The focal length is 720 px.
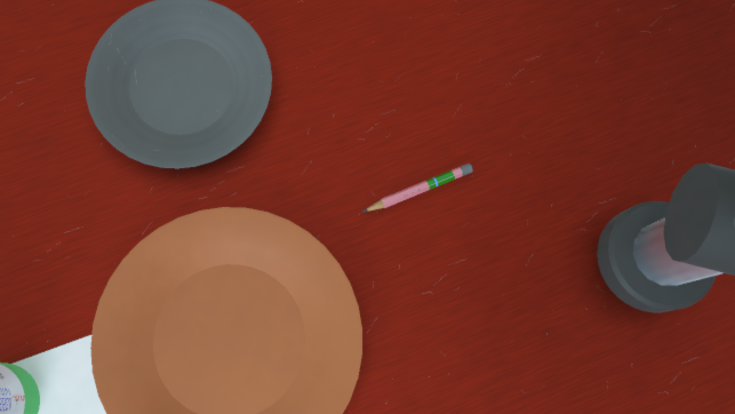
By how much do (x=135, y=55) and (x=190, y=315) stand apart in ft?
0.93

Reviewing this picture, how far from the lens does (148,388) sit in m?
0.67

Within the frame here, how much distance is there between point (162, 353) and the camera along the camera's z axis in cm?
68.5

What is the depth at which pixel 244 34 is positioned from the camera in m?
0.76

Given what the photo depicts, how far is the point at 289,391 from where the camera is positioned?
688 millimetres

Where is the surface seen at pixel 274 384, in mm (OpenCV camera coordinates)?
(-89, 169, 689)

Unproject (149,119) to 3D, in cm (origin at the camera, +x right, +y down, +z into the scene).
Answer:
(-22.9, -9.2, 74.1)

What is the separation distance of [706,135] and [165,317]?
600mm

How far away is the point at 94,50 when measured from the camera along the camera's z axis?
736 millimetres

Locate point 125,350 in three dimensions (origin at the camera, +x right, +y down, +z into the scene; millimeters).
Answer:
(-229, 136, 675)

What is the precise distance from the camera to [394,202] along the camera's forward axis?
743 mm

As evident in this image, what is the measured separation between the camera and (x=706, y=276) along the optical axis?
0.66 m

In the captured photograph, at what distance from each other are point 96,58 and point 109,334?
28.6 cm

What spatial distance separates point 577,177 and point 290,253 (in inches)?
12.32

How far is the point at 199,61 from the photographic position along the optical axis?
2.500 ft

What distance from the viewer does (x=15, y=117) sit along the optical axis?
0.73 m
